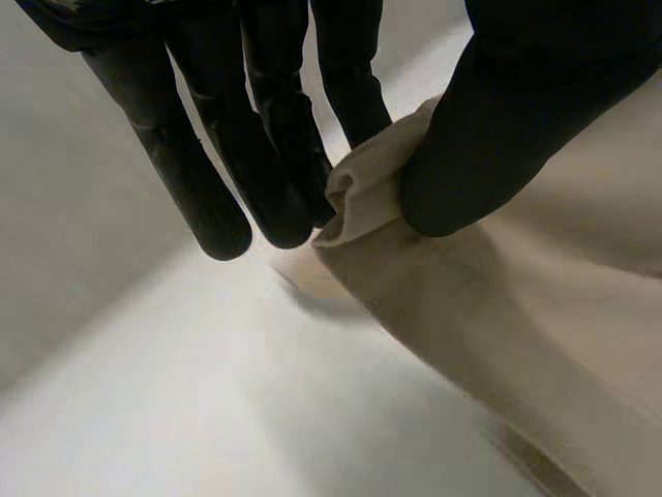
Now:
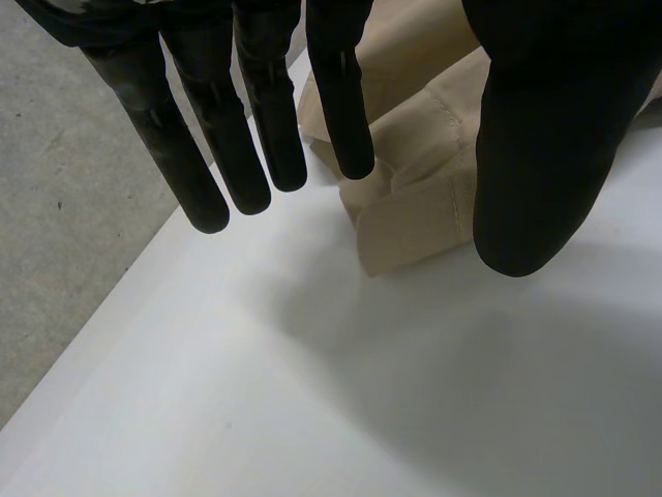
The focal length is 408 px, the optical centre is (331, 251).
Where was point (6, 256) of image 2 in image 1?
[58, 259]
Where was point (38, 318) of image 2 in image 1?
[67, 306]
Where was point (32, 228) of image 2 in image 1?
[80, 243]
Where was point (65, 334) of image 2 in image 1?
[82, 321]
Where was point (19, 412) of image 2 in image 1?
[39, 370]
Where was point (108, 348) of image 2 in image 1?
[119, 343]
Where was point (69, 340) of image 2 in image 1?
[84, 325]
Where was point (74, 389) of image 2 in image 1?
[92, 365]
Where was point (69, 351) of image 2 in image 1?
[85, 335]
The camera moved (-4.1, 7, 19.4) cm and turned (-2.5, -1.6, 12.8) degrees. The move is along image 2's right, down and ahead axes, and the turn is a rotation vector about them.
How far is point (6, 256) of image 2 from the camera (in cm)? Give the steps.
Same point in image 1: (58, 259)
Lens distortion: small
Without the rotation = (58, 259) rotated by (2.5, 1.6, -12.8) degrees = (81, 299)
Parallax in x = 81 - 6 = 75 px
Pixels from centre = 81 - 331 = -250 px
Depth = (focal length * move right - pixels from centre * move ahead) / parallax = (408 * (-4.1) - (-250) * 19.4) / 75 = (-1672.8 - (-4850)) / 75 = 3177.2 / 75 = 42.4 cm
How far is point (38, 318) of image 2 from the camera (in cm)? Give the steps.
Same point in image 1: (67, 306)
Lens distortion: small
Without the rotation = (67, 306) rotated by (2.5, 1.6, -12.8) degrees = (101, 342)
Parallax in x = 101 - 38 = 63 px
Pixels from centre = 101 - 331 = -230 px
Depth = (focal length * move right - pixels from centre * move ahead) / parallax = (408 * (-4.1) - (-230) * 19.4) / 63 = (-1672.8 - (-4462)) / 63 = 2789.2 / 63 = 44.3 cm
